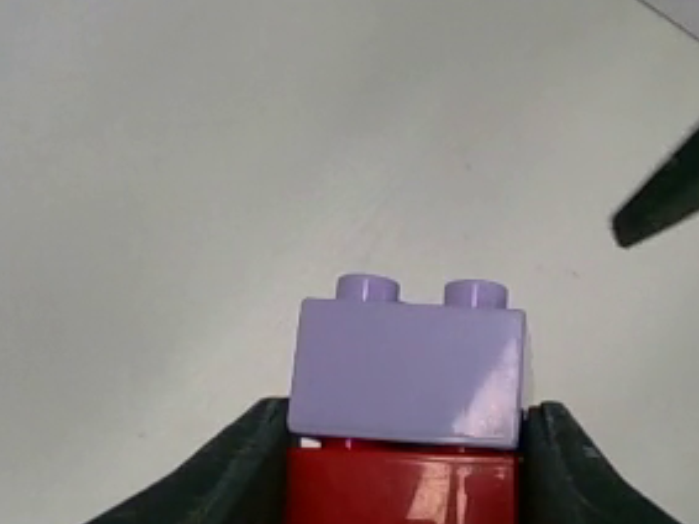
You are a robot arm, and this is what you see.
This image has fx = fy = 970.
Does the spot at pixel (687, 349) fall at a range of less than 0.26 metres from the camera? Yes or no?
no
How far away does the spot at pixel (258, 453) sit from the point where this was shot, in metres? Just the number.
0.119
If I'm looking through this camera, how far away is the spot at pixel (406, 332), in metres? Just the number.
0.130
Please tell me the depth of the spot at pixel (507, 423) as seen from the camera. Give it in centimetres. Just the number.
12.4
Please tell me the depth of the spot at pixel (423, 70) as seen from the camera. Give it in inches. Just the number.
18.0
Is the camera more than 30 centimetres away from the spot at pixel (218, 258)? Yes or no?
yes
